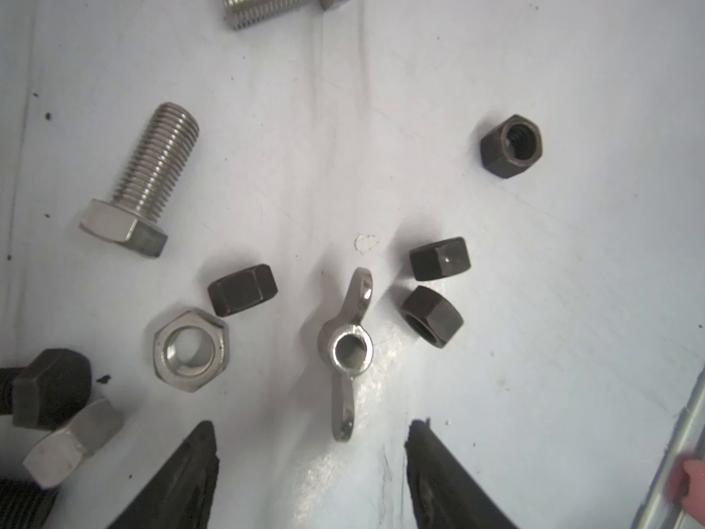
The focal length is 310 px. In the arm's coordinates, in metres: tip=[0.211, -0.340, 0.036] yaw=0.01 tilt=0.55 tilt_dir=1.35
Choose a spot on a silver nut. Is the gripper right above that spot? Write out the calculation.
Silver nut: pixel (188, 376)
Where the gripper would land: (300, 406)
Offset right in the picture ≈ -0.041 m
Offset up in the picture ≈ 0.016 m
Picture right, in the arm's axes = (cos(yaw), sin(yaw)) = (cos(0.01), sin(0.01)) = (1.000, 0.010)
Picture up, in the arm's axes = (-sin(yaw), cos(yaw)) = (-0.010, 1.000)
Move = offset right × picture right + offset up × picture up = -0.041 × (1.000, 0.010) + 0.016 × (-0.010, 1.000) = (-0.041, 0.016) m
New position = tip + move = (0.211, -0.340) + (-0.041, 0.016) = (0.170, -0.324) m
Length of the move = √((-0.041)² + 0.016²) = 0.044 m
Lined up (within 0.02 m)? 0.044 ≥ 0.02, so no
